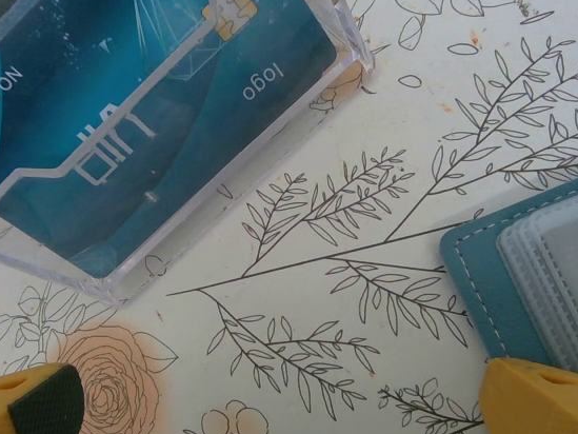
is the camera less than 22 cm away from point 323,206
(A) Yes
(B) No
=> A
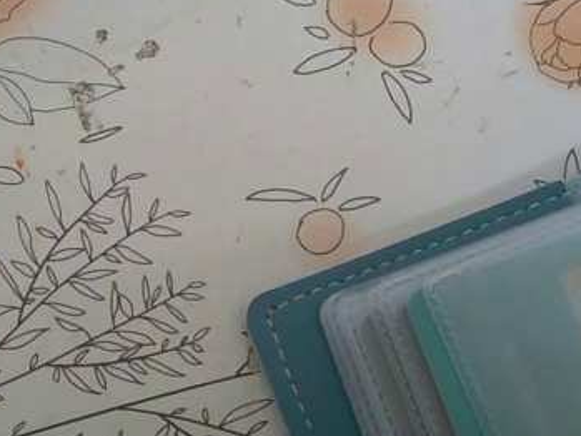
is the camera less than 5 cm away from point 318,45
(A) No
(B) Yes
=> A
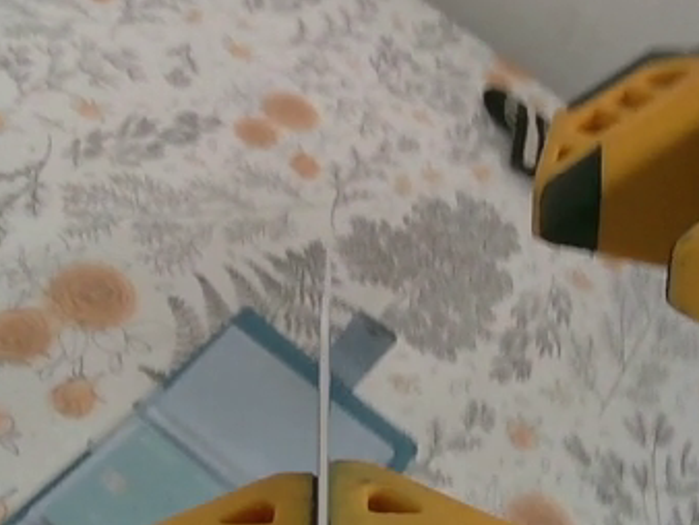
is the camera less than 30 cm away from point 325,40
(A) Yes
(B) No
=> B
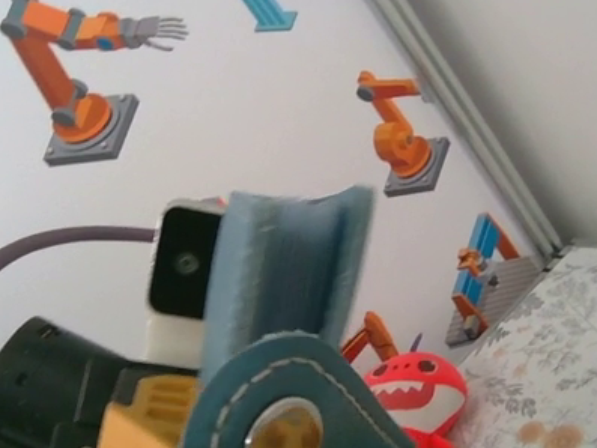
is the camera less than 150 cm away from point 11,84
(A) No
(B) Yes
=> B
